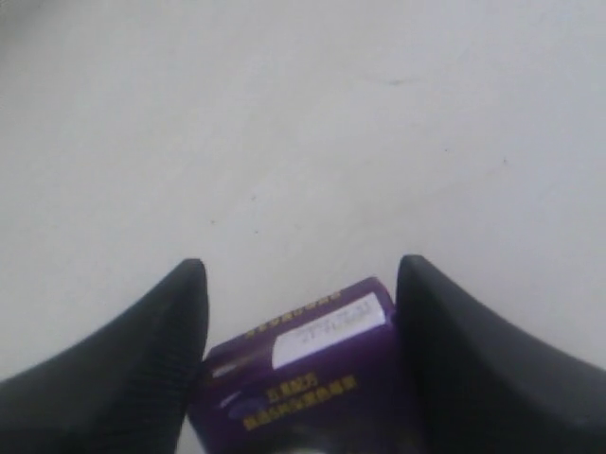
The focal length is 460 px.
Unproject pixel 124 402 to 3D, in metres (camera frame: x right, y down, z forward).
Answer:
(-0.025, 0.028, 0.066)

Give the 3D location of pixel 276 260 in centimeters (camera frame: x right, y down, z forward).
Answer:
(-0.9, 2.0, 16.8)

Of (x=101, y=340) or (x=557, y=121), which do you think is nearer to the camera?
(x=101, y=340)

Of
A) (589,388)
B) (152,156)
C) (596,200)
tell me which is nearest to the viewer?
(589,388)

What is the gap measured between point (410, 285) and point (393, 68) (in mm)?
85

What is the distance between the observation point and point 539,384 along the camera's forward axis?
66 millimetres

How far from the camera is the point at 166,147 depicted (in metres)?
0.175

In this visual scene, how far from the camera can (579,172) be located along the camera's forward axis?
155mm

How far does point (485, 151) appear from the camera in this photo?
0.522ft

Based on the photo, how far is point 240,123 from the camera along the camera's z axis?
17.1cm

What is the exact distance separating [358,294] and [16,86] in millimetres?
162

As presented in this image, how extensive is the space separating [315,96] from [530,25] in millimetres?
76

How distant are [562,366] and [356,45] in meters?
0.126

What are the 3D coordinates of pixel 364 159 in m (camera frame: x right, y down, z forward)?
(0.022, -0.017, 0.164)

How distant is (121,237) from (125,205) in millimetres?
12

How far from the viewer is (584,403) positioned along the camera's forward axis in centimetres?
6.1

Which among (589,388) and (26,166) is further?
(26,166)

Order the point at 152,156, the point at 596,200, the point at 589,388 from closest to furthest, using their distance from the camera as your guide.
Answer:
the point at 589,388 → the point at 596,200 → the point at 152,156

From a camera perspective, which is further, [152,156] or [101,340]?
[152,156]

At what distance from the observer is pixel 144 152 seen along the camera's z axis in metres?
0.176

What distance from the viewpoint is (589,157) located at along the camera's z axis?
155mm

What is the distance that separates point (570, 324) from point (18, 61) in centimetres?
22.2

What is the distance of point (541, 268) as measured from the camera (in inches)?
6.11
